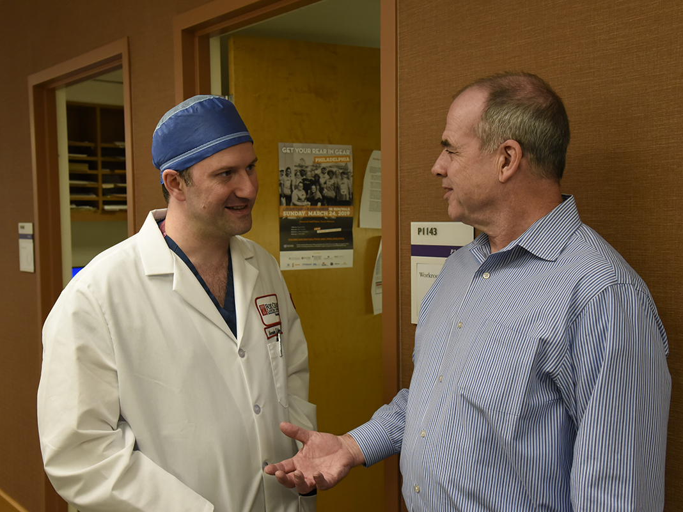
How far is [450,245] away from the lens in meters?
1.61

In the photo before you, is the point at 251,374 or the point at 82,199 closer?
the point at 251,374

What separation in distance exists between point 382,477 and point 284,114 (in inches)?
76.7

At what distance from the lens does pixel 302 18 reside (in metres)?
2.65

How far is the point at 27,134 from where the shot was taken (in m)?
3.24

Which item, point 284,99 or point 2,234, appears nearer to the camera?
point 284,99

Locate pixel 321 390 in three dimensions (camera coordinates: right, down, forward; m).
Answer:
(-0.10, 0.68, 2.91)

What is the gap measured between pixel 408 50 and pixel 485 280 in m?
0.78

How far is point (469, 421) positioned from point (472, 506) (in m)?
0.16

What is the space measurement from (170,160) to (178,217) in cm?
16

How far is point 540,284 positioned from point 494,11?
0.76 meters

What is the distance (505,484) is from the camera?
107cm

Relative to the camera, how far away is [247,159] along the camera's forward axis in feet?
5.27

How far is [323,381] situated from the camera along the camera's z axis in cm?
291

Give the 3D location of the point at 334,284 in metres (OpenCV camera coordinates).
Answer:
(-0.03, 0.15, 2.94)

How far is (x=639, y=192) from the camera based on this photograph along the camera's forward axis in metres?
1.23

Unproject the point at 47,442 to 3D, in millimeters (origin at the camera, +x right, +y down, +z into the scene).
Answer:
(-684, 433, 1335)

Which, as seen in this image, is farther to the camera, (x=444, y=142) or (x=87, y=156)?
(x=87, y=156)

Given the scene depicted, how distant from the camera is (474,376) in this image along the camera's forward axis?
3.69 ft

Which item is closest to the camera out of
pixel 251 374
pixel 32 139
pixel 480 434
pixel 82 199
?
pixel 480 434

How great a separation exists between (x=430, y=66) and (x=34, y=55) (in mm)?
2574

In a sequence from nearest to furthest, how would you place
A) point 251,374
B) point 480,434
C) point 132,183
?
point 480,434 → point 251,374 → point 132,183

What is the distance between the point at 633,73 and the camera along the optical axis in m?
1.22
